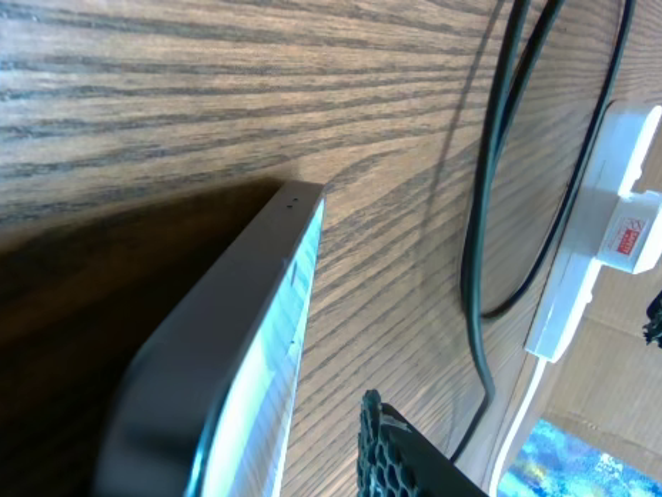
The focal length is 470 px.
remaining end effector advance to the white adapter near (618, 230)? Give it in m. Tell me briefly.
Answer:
Around 0.219 m forward.
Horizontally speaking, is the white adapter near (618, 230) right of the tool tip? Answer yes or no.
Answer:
Yes.
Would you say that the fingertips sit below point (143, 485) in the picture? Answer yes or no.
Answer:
No.
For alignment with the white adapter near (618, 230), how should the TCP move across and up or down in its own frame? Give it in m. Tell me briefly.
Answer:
You'd move 0.229 m right and 0.049 m down.
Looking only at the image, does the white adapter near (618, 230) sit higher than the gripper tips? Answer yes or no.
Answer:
Yes.
